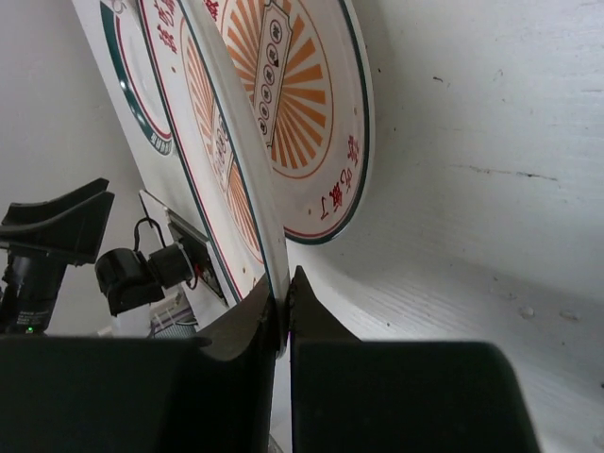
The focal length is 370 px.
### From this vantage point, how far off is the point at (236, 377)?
4.9 centimeters.

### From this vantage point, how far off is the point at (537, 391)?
15.0 centimeters.

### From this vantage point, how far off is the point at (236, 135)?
9.9 centimeters.

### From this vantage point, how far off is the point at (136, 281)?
52.2 centimeters.

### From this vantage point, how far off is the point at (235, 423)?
5.8 centimeters.

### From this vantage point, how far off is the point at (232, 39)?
22.2 centimeters.

